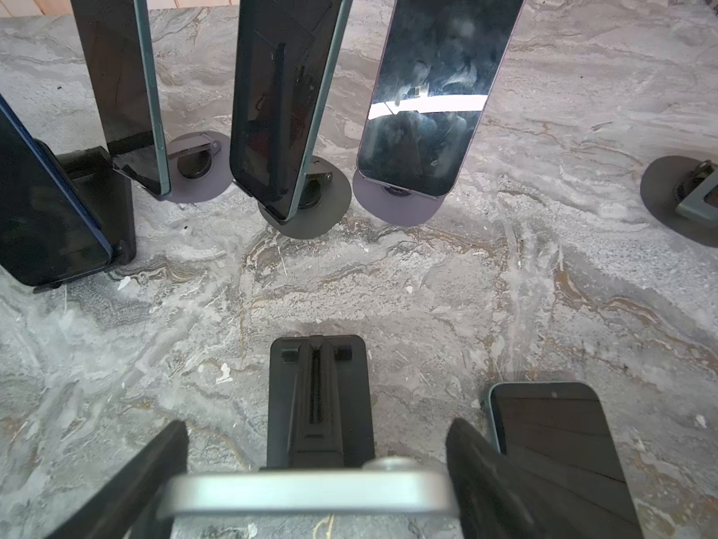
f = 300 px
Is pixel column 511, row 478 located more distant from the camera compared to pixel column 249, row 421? no
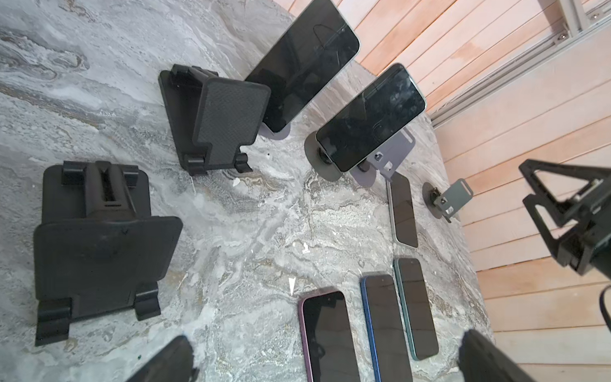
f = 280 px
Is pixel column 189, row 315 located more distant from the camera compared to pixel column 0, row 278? yes
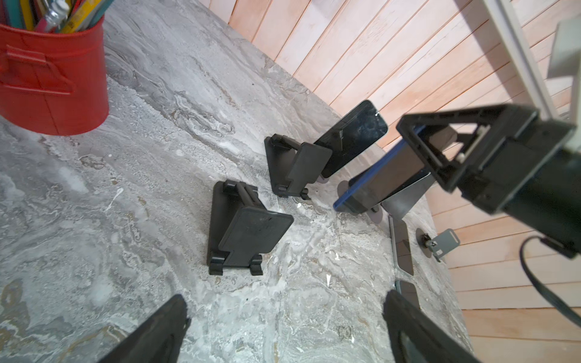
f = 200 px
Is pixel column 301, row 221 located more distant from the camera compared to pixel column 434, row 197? no
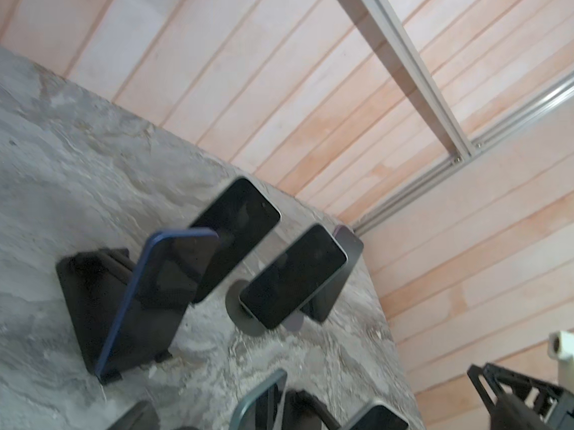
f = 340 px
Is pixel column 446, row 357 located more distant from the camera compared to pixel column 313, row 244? yes
